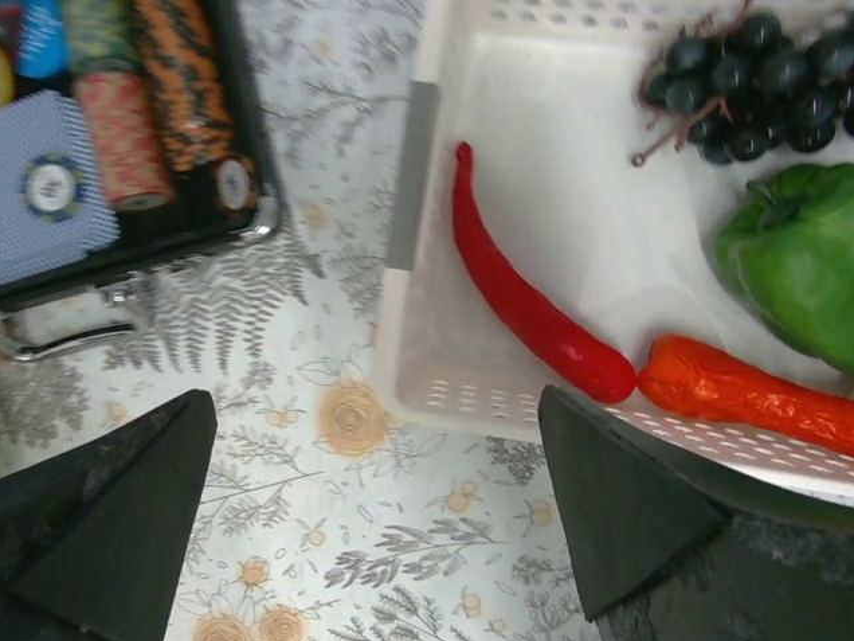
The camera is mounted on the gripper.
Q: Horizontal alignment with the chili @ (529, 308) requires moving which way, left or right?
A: right
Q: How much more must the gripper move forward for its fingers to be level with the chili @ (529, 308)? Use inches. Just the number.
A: 4.6
